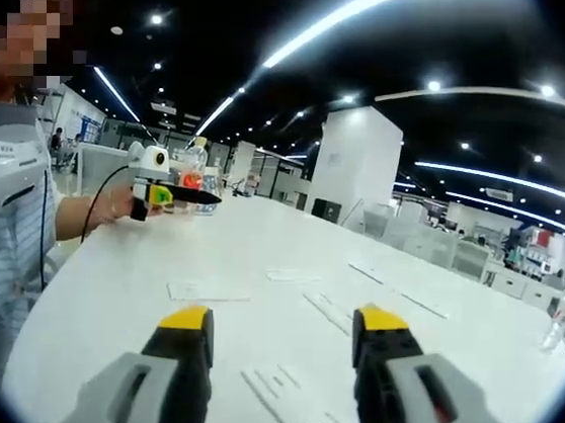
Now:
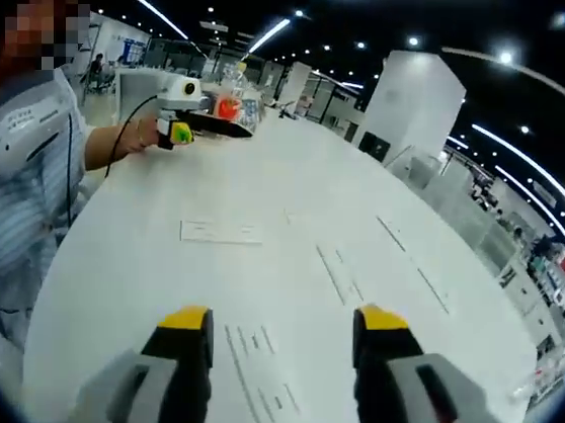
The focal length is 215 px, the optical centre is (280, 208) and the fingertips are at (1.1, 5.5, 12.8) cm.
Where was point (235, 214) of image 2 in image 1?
[218, 275]
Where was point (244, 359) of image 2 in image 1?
[273, 399]
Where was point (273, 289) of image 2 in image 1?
[276, 333]
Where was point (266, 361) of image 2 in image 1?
[296, 396]
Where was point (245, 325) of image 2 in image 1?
[261, 367]
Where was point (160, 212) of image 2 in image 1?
[142, 275]
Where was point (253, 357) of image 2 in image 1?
[282, 396]
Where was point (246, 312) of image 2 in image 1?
[254, 356]
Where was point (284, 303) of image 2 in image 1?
[290, 342]
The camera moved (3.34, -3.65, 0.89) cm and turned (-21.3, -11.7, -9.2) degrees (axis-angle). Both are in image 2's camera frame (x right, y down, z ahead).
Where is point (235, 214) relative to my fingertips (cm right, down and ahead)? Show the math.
Same point in image 1: (218, 275)
Lens distortion: too large to triangulate
Depth by eye: about 31.3 cm
Right of the camera: about -6.7 cm
Down from the camera: about 0.8 cm
From the fingertips = (right, down, depth) - fingertips = (-6.7, 0.8, 31.3) - (1.1, 5.5, 12.8) = (-7.8, -4.7, 18.5) cm
Between the fingers? no
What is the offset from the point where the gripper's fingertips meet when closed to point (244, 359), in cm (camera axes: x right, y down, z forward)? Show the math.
Same point in image 1: (273, 399)
Lens distortion: too large to triangulate
Depth by eye: about 14.7 cm
Right of the camera: about -3.1 cm
Down from the camera: about 12.8 cm
From the fingertips = (right, down, depth) - fingertips = (-3.1, 12.8, 14.7) - (1.1, 5.5, 12.8) = (-4.2, 7.3, 1.9) cm
Between the fingers? no
